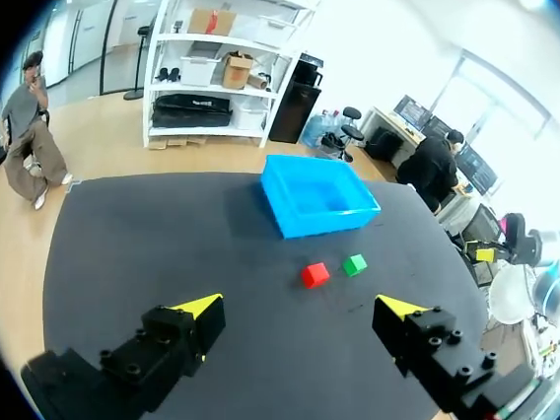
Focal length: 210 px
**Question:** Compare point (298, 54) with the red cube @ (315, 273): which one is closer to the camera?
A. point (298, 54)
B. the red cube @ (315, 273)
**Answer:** B.

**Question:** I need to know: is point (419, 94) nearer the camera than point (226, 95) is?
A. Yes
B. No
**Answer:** B.

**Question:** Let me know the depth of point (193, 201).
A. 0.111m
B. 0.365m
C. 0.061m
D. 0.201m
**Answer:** B.

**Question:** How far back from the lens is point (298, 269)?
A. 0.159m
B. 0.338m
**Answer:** B.

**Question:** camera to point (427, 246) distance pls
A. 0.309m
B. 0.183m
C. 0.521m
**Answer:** C.

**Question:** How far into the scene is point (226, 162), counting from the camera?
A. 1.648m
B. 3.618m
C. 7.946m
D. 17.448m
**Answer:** A.

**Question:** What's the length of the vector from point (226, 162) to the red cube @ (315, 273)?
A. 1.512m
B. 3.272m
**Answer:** A.

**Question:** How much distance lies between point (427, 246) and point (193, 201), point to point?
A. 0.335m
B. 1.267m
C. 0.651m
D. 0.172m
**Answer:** C.

